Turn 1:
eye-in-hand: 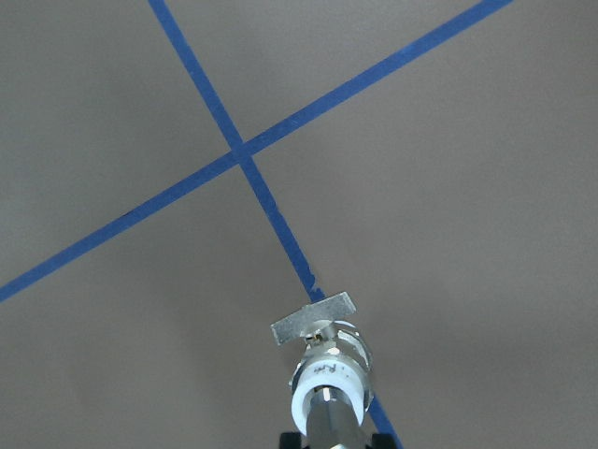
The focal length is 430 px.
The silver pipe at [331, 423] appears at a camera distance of 16.4 cm.
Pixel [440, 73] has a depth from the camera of 27.6 cm.
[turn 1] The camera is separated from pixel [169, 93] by 30.5 cm.
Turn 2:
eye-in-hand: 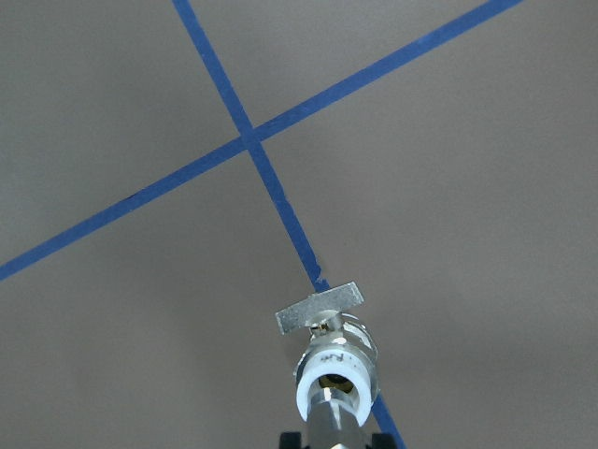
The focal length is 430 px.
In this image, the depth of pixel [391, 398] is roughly 28.4 cm.
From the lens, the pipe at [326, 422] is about 16.2 cm away.
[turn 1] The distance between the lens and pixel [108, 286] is 32.0 cm.
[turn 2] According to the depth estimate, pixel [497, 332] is 27.2 cm from the camera.
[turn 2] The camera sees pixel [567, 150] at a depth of 26.2 cm.
